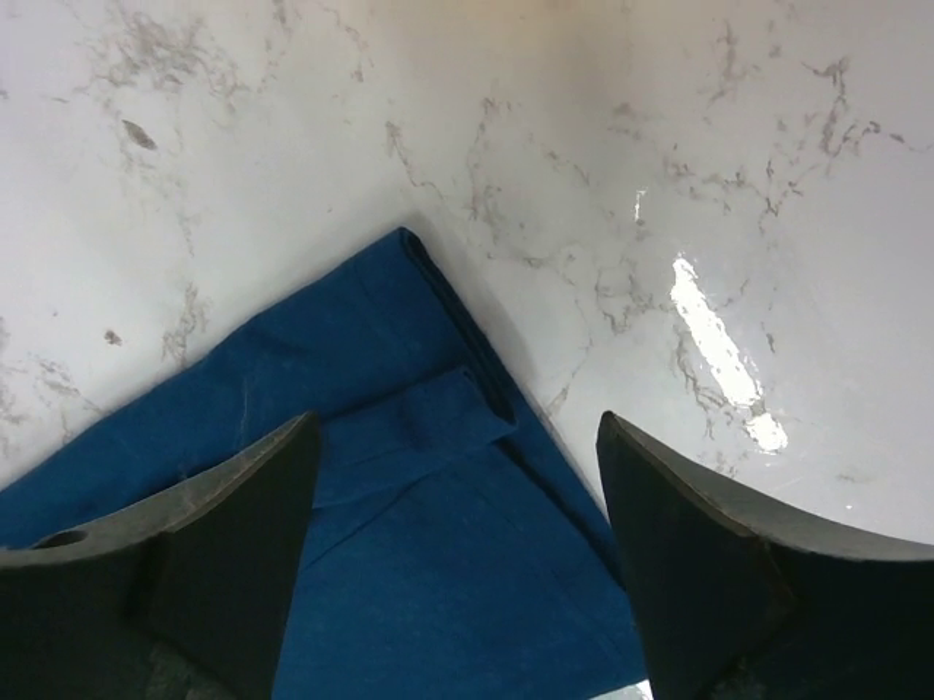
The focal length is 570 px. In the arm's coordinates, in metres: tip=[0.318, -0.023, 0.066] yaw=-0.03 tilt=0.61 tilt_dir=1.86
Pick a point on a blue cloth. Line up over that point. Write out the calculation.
Blue cloth: pixel (458, 560)
Going straight down, the gripper lands at: (488, 373)
Error right in the image ≈ -0.012 m
Error up in the image ≈ -0.079 m
Image right, in the arm's axes = (cos(yaw), sin(yaw)) = (cos(-0.03), sin(-0.03)) = (1.000, -0.030)
Image up, in the arm's axes = (-sin(yaw), cos(yaw)) = (0.030, 1.000)
Move = error right × image right + error up × image up = -0.012 × (1.000, -0.030) + (-0.079) × (0.030, 1.000) = (-0.014, -0.079) m
Target = tip + move = (0.318, -0.023) + (-0.014, -0.079) = (0.304, -0.102) m
Length of the move = √((-0.014)² + (-0.079)²) = 0.080 m
Lined up before the move (within 0.02 m)? 0.080 ≥ 0.02, so no
